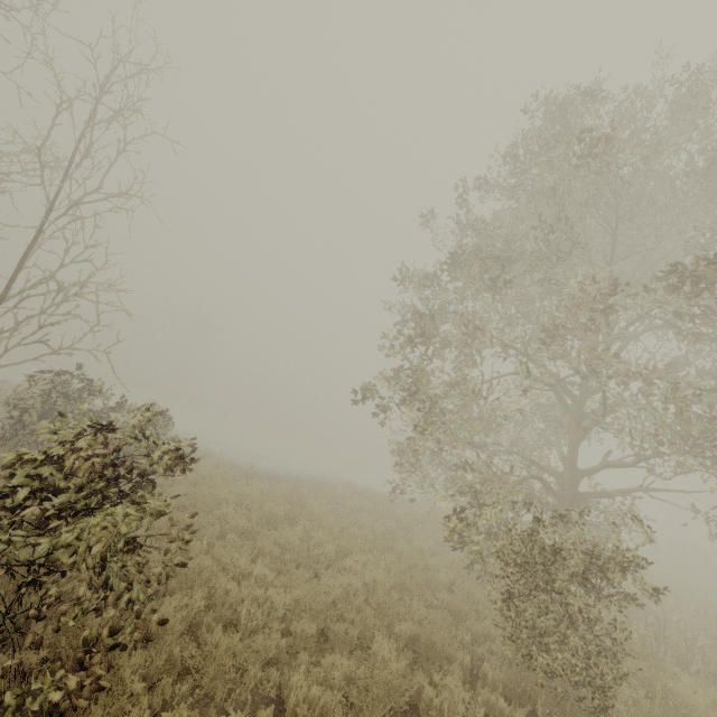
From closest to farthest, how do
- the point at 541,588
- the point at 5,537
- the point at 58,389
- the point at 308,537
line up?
the point at 5,537 → the point at 541,588 → the point at 308,537 → the point at 58,389

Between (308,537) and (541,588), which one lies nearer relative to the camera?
(541,588)

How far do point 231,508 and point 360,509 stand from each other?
5866 mm

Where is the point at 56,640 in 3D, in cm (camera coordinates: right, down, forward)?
(-335, 313, 398)

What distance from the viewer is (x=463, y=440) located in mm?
8641

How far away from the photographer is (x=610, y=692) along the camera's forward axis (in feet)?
15.4

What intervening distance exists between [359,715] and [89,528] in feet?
12.3

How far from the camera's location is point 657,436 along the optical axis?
7.68 m

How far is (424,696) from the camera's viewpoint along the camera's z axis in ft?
15.8

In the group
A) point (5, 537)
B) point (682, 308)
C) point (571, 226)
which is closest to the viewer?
point (5, 537)

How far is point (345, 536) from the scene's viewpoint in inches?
360

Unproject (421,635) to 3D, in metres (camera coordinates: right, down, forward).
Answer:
(1.01, 4.43, 5.73)

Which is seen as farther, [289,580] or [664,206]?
[664,206]

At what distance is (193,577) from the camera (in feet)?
19.6

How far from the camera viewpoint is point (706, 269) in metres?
5.59

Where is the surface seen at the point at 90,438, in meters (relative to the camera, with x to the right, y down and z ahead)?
(-2.82, 0.84, 3.77)

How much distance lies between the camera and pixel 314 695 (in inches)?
166

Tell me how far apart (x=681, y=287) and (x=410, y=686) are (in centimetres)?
734

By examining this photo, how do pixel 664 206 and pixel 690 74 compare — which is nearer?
pixel 690 74

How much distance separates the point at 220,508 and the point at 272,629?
4787mm
